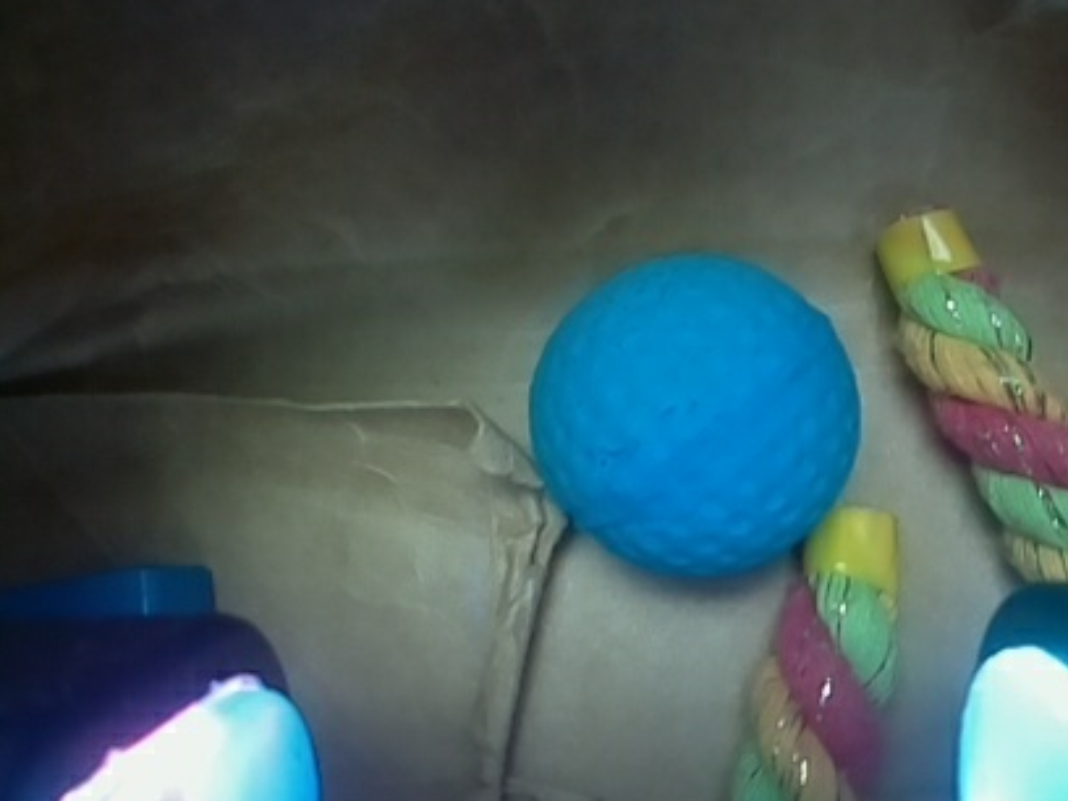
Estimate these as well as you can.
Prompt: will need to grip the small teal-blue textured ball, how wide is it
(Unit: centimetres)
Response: 3.8

